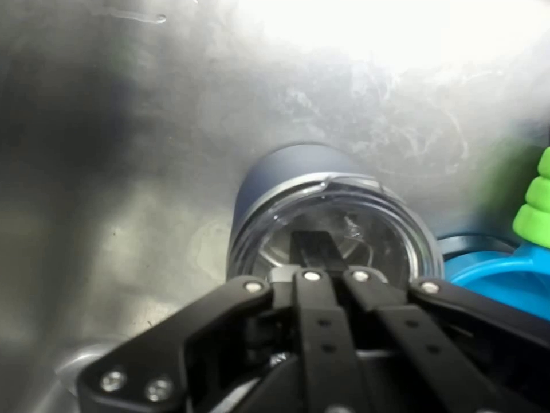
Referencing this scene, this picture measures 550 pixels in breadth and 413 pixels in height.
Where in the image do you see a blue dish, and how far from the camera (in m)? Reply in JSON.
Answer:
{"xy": [531, 287], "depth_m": 0.287}

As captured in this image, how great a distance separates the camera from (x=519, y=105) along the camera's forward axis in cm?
25.8

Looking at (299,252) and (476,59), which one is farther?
(476,59)

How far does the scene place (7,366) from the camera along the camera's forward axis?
0.292 meters

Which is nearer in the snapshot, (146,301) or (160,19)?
(160,19)

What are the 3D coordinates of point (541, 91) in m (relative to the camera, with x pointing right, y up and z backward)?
(0.152, 0.066, -0.256)

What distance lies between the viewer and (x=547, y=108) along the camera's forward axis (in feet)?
0.848

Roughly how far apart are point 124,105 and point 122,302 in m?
0.138

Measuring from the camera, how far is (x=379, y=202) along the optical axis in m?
0.179

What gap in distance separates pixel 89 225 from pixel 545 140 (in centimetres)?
29.0

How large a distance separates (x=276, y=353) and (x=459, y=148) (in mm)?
195

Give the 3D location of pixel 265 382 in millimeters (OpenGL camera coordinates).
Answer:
(-2, -37, -88)

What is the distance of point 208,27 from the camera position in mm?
242

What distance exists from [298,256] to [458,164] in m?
0.161

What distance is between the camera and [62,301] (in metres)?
0.286

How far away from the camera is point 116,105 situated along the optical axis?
0.253 metres

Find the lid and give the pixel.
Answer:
[361, 215]

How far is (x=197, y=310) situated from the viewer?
0.353 ft

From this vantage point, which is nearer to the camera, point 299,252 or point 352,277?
point 352,277
